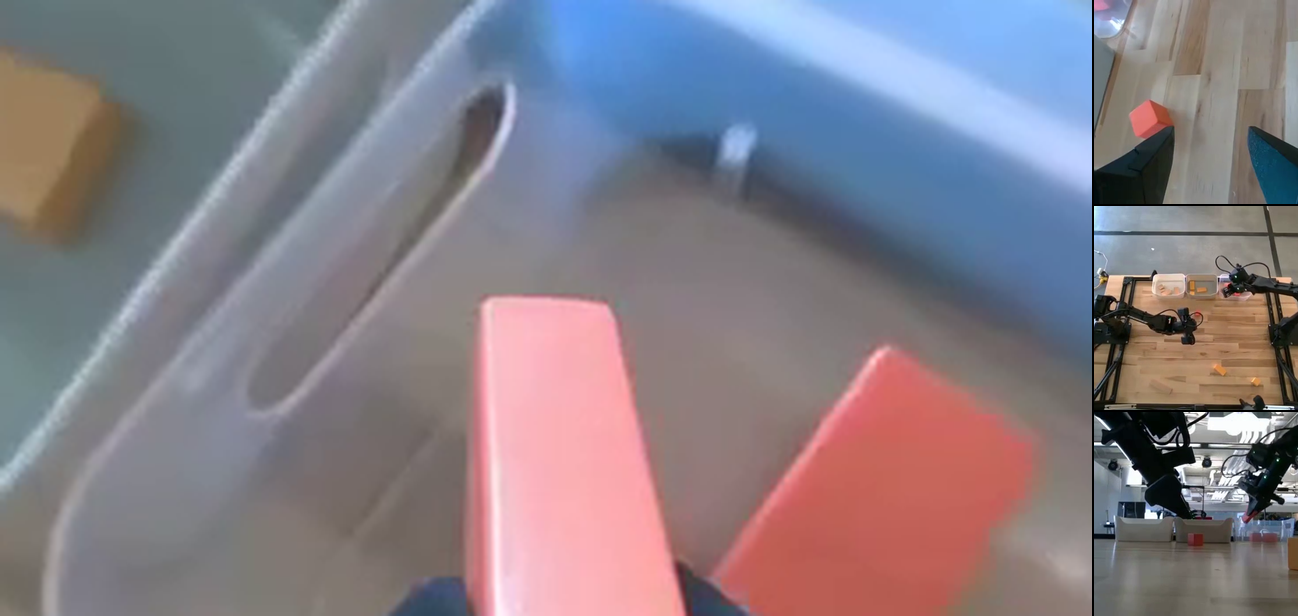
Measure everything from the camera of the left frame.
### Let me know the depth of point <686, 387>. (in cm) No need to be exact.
21 centimetres

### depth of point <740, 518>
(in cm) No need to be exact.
20 centimetres

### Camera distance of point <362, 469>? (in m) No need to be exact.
0.21 metres

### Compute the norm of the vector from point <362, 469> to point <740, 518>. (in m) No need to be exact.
0.07 metres

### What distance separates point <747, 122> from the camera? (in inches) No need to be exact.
8 inches

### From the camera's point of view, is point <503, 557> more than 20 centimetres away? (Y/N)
N

